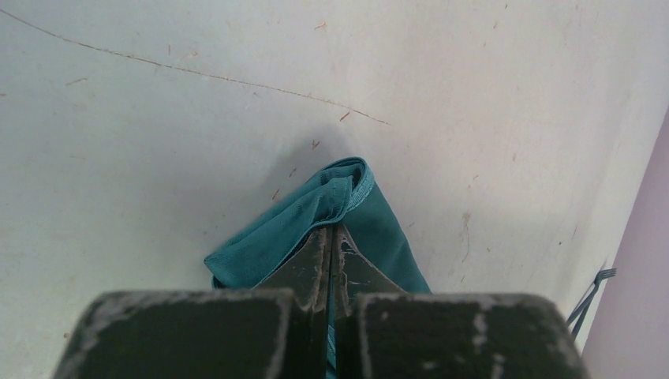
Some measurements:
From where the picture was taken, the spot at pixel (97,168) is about 9.8 cm away.
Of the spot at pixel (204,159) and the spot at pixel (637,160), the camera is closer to the spot at pixel (204,159).
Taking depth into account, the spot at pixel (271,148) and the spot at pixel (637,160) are 67.3 cm apart.
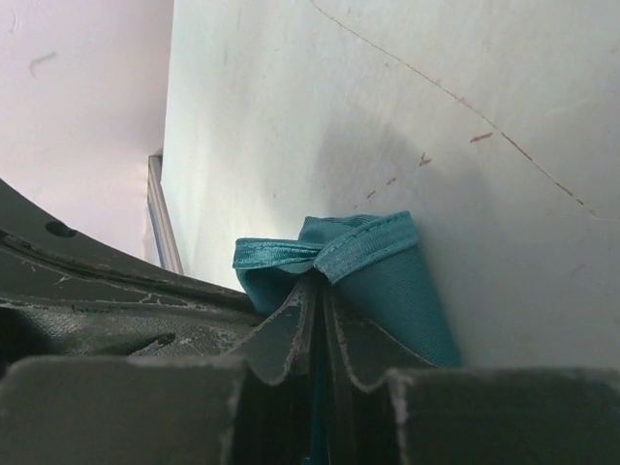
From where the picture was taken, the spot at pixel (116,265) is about 13.4 cm away.
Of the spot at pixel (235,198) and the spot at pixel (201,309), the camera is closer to the spot at pixel (201,309).
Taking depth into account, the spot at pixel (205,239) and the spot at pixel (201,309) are 21.5 cm apart.
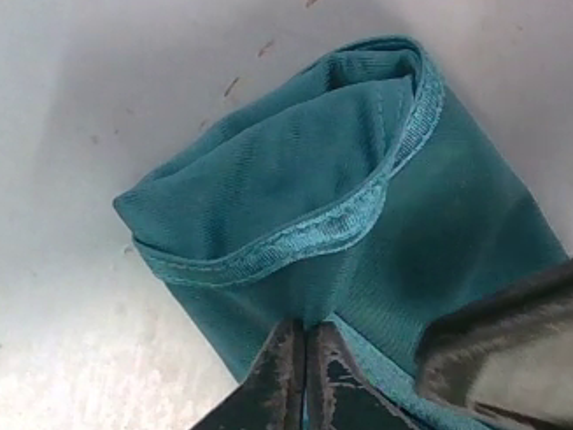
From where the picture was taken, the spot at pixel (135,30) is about 15.1 cm away.
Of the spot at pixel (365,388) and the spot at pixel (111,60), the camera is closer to the spot at pixel (365,388).
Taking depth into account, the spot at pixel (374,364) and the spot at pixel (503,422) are 3.5 cm apart.
